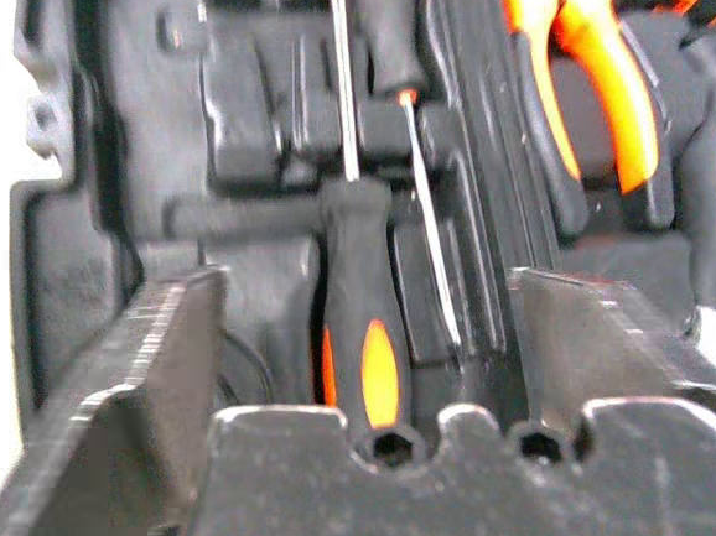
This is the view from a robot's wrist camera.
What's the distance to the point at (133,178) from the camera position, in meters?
Around 0.155 m.

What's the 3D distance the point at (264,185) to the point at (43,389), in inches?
Roughly 3.3 in.

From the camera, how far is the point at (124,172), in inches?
Roughly 6.1 in from the viewpoint.

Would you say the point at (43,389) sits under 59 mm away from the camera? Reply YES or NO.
NO

